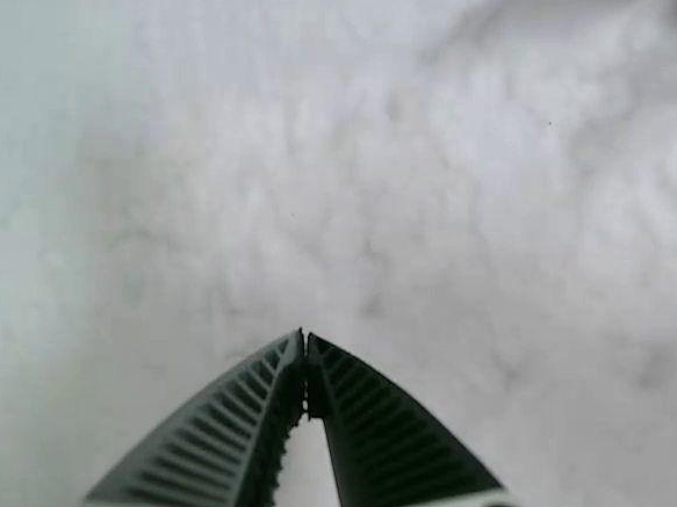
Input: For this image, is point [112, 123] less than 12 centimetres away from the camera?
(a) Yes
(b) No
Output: b
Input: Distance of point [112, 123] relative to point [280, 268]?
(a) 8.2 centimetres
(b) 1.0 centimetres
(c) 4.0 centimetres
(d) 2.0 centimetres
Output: a
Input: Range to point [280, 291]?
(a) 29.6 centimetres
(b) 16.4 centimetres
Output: b
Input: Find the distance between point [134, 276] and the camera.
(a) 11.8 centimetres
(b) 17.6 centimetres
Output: b
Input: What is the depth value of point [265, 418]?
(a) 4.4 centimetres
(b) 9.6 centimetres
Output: b
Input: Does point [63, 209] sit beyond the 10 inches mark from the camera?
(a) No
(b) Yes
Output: a
